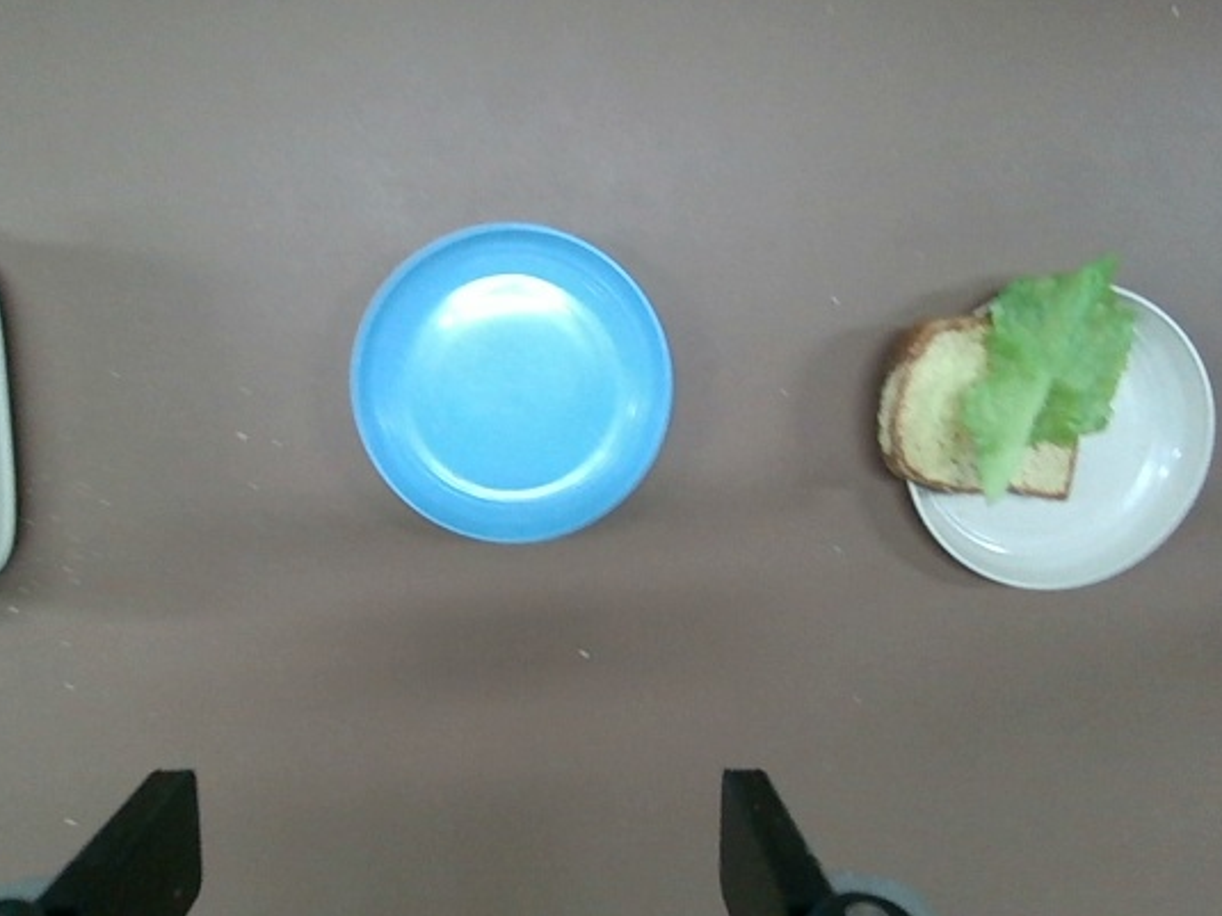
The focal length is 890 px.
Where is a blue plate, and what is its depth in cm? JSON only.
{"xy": [508, 375], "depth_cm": 56.9}
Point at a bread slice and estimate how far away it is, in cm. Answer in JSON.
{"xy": [939, 357], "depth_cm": 52.5}
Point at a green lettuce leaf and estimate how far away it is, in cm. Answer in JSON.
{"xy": [1063, 330], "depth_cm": 51.9}
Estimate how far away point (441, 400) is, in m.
0.570
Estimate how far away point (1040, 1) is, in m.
0.544
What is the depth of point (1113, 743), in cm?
61.5
